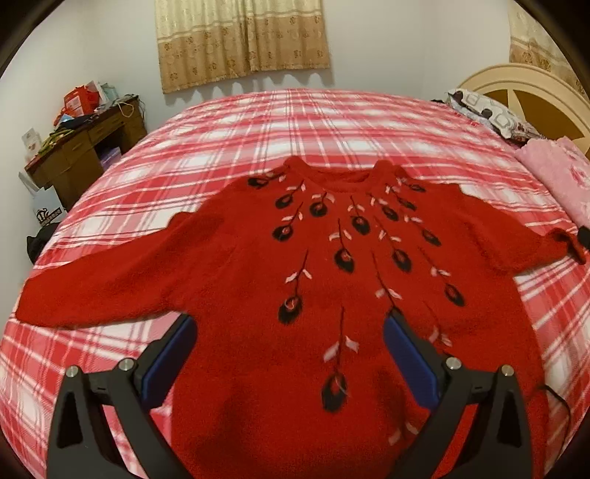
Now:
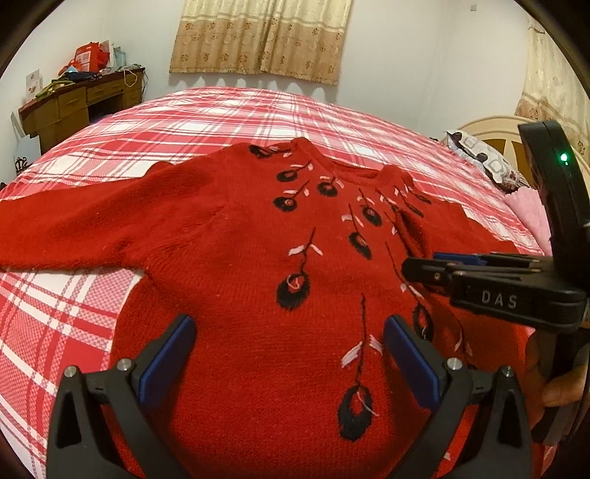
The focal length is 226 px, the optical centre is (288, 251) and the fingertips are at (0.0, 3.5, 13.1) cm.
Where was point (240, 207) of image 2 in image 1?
[247, 244]
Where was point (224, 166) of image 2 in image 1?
[230, 205]
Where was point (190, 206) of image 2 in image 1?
[210, 251]
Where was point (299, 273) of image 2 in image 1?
[294, 296]
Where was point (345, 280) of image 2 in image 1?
[330, 296]
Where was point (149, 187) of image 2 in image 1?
[176, 239]
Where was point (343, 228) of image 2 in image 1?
[330, 248]
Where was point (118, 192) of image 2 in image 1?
[151, 247]
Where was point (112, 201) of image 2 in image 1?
[148, 256]
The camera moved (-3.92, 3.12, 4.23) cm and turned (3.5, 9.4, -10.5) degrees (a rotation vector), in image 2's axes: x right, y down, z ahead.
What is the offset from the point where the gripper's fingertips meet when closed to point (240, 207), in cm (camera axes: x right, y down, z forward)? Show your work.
Same point in image 1: (247, 244)
Lens distortion: small
Without the rotation = (247, 244) rotated by (-3.5, -9.4, 10.5) degrees = (208, 247)
Parallax in y = 247 - 207 = 40 px
Pixels from centre = 247 - 251 = -4 px
Depth = (focal length · move down - pixels from centre · move ahead) / parallax = (226 · 3.12 - (-4) · 4.23) / 40 = (705.12 - (-16.92)) / 40 = 722.04 / 40 = 18.1 cm
Right of the camera = (x - centre x) · depth / focal length = (240 - 288) · 18.1 / 226 = -3.8 cm
Down from the camera = (y - centre y) · depth / focal length = (207 - 251) · 18.1 / 226 = -3.5 cm
From the fingertips = (right, down, depth) - fingertips = (-3.8, -3.5, 18.1) - (0.0, 3.5, 13.1) = (-3.8, -7.0, 5.0) cm
Between the fingers? no
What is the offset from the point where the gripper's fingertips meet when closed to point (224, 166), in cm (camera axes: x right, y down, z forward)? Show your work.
Same point in image 1: (230, 205)
Lens distortion: too large to triangulate
Estimated depth ≈ 21.2 cm
Right of the camera ≈ -6.5 cm
Down from the camera ≈ -8.6 cm
From the fingertips = (right, down, depth) - fingertips = (-6.5, -8.6, 21.2) - (0.0, 3.5, 13.1) = (-6.5, -12.1, 8.1) cm
Between the fingers? no
